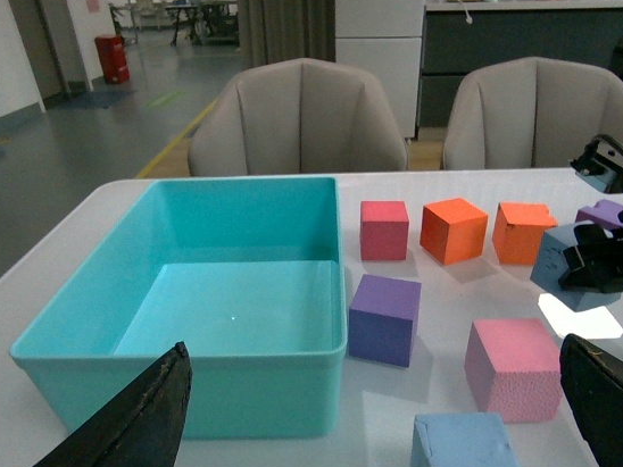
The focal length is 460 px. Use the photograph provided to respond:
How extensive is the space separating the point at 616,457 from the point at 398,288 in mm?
353

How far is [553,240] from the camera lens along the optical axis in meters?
0.419

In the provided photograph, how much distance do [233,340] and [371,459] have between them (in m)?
0.192

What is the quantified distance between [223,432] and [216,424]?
0.012 m

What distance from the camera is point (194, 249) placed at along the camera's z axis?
2.056 feet

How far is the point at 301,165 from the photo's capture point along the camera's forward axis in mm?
1095

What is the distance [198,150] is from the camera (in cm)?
101.3

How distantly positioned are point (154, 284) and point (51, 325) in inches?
7.93

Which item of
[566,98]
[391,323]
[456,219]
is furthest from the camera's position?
[566,98]

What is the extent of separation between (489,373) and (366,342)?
0.115m

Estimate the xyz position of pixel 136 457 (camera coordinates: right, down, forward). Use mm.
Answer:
(-30, 38, 76)

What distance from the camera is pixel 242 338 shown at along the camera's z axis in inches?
18.74

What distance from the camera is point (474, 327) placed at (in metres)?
0.383

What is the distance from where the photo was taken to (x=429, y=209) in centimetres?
58.2

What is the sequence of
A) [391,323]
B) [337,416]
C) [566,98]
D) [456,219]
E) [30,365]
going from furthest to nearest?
1. [566,98]
2. [456,219]
3. [391,323]
4. [337,416]
5. [30,365]

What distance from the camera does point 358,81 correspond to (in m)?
1.039

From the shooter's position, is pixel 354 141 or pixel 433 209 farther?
pixel 354 141

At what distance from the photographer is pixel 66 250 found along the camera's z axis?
0.661 metres

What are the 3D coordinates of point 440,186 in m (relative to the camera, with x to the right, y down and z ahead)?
(0.231, -0.083, 0.810)

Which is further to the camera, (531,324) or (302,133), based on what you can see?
(302,133)

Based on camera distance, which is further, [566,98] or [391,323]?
[566,98]

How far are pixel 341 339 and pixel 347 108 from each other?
31.60 inches

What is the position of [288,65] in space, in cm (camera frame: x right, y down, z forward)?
(-5.4, -39.6, 107.9)
